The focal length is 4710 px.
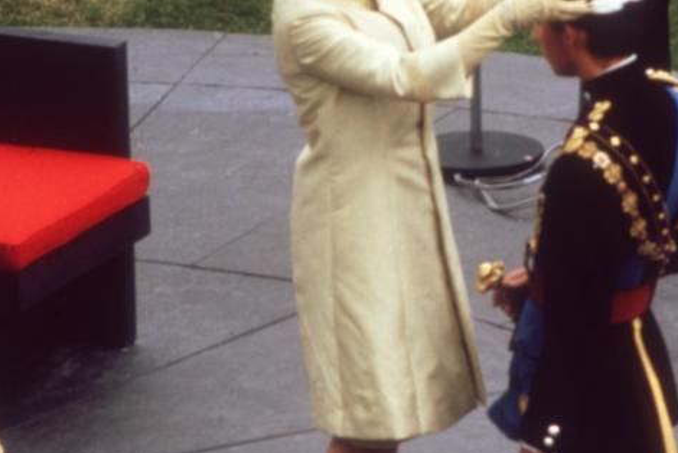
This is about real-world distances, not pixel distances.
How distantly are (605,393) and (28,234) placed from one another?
3532 mm

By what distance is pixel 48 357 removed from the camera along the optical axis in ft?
47.5

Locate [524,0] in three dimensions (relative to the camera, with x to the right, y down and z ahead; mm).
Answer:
(382, -466, 9701)

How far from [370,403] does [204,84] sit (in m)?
9.50

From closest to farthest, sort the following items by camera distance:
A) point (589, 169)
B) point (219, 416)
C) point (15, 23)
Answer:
1. point (589, 169)
2. point (219, 416)
3. point (15, 23)

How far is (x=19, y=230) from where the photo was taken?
13.2 metres

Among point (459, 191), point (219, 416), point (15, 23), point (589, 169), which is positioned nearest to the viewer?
point (589, 169)

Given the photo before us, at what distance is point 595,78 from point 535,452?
0.79m

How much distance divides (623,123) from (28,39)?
4.77 metres

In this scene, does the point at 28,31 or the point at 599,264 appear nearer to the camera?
the point at 599,264

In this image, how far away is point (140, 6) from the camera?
2331 centimetres

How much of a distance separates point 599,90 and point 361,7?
697 mm

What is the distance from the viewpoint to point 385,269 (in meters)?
10.3

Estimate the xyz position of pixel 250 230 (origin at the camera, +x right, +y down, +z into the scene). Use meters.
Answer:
(-0.31, 0.01, 16.48)

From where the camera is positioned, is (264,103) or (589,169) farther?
(264,103)

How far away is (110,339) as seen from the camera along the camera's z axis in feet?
47.4

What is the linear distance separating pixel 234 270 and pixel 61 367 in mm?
1539

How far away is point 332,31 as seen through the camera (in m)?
10.0

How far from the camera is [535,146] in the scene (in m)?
17.9

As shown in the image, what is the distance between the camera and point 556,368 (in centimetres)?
981

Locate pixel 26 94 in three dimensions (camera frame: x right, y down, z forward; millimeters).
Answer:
(-955, -404, 14432)

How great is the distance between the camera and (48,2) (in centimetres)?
2343

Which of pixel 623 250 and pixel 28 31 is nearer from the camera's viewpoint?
pixel 623 250
